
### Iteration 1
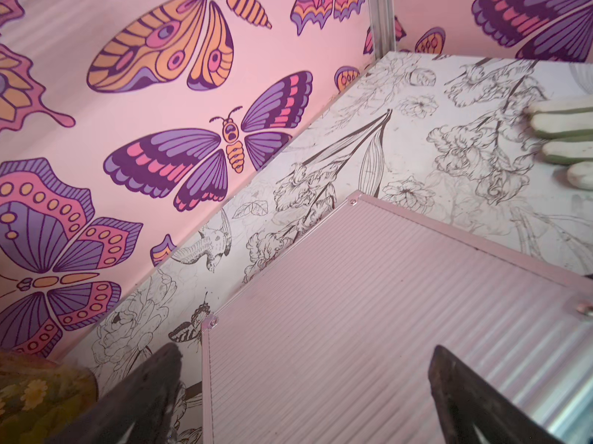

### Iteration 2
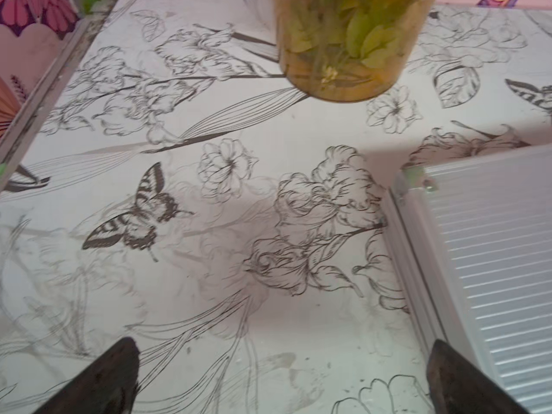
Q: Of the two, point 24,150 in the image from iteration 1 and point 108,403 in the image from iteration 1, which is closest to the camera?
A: Point 108,403 in the image from iteration 1 is the nearer one.
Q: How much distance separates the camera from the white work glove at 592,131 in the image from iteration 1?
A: 25.8 cm, roughly.
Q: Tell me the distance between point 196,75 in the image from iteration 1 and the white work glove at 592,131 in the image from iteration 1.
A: The distance is about 49.5 cm.
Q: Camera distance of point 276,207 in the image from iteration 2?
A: 25.1 cm or so.
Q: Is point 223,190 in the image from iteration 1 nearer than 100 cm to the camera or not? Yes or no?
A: yes
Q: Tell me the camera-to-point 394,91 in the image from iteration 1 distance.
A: Depth: 44.3 cm.
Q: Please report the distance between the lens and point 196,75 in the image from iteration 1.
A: It's 36.9 cm away.
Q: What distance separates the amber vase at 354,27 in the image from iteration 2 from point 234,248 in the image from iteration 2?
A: Close to 19.9 cm.
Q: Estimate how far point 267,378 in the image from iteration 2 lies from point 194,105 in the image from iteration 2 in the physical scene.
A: Around 24.4 cm.
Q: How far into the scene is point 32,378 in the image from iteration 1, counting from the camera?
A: The depth is 27.9 cm.
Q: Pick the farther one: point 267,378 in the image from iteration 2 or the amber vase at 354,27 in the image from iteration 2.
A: Probably the amber vase at 354,27 in the image from iteration 2.
